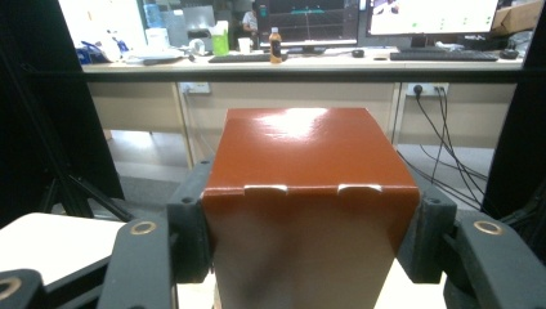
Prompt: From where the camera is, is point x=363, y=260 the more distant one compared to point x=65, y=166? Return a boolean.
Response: False

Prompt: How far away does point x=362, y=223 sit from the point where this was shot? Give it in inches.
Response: Approx. 2.9 in.

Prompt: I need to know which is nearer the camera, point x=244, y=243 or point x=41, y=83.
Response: Point x=244, y=243.

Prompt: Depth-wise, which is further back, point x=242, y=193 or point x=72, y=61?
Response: Point x=72, y=61.

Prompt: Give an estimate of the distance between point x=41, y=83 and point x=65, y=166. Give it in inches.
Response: Approx. 15.7 in.

